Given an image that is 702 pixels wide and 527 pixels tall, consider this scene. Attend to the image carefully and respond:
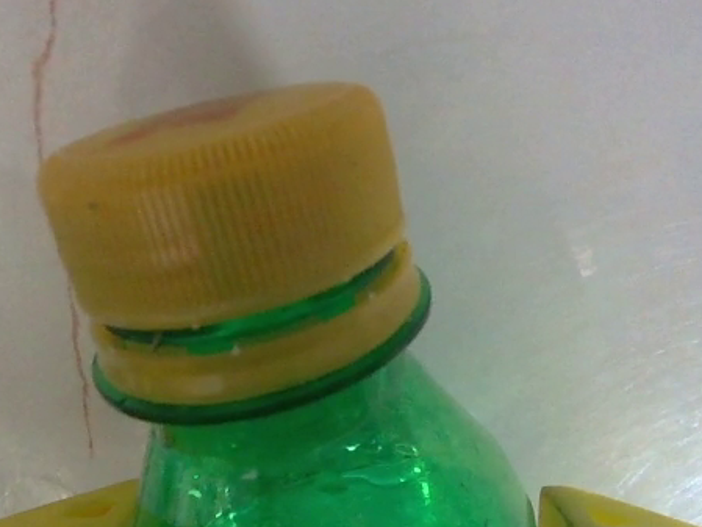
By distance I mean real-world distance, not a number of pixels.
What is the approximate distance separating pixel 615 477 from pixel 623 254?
1.69 inches

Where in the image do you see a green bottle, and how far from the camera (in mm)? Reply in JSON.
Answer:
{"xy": [318, 496], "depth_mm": 63}

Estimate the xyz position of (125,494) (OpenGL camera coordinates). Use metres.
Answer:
(-0.031, -0.032, -0.083)

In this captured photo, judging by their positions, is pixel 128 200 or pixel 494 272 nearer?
pixel 128 200

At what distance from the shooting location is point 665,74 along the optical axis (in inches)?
3.20

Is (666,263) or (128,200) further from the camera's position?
(666,263)

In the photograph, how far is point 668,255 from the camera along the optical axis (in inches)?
3.58

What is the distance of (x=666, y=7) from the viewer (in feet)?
0.256

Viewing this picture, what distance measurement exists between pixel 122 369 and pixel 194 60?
4.1 centimetres

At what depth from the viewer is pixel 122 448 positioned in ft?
0.334

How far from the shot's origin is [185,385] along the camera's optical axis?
6.1cm

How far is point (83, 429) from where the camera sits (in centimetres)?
10.0

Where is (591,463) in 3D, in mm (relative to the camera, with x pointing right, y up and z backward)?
(42, -35, -105)

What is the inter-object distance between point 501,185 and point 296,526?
0.052m

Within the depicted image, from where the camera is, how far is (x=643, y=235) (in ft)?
0.294

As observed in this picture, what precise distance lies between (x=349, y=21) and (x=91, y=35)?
32mm

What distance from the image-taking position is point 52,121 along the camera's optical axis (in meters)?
0.082
